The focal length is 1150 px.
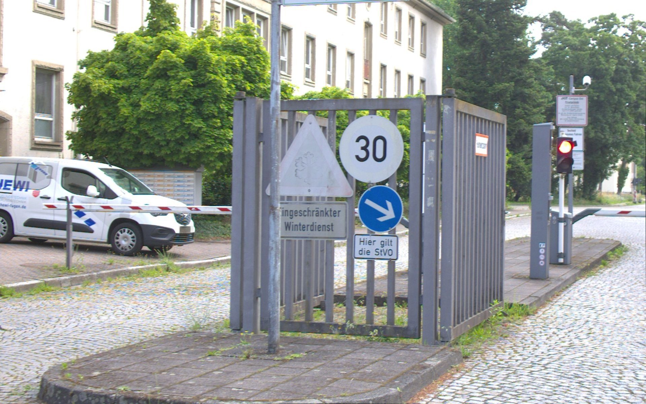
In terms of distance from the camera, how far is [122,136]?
27123mm

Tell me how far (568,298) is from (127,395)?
8981mm

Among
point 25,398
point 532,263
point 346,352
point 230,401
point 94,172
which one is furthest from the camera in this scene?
point 94,172

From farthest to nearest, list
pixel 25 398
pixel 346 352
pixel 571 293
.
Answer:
pixel 571 293 → pixel 346 352 → pixel 25 398

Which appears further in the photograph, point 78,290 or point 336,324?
point 78,290

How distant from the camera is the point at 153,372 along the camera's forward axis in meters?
7.95

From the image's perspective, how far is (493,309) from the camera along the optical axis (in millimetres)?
11528

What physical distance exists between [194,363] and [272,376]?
74 centimetres

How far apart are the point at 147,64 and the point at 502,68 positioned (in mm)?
47247

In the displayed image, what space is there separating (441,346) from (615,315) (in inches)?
172

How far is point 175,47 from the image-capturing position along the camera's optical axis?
88.2ft

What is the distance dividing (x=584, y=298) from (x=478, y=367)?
6041 millimetres

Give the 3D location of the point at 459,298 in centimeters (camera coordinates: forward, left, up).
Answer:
(999, -120, -86)

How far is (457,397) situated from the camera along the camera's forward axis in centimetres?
801

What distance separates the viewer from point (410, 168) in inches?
395

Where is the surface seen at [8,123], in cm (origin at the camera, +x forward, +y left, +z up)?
(2838, 770, 181)

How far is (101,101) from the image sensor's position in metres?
27.8

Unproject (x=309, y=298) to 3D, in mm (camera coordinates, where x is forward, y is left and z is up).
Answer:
(12429, 120, -1071)

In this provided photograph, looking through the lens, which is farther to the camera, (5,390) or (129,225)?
(129,225)

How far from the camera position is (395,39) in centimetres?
6099

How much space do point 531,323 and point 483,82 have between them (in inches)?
2251

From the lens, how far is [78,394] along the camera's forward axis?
728 centimetres

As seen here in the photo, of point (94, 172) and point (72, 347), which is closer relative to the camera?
point (72, 347)
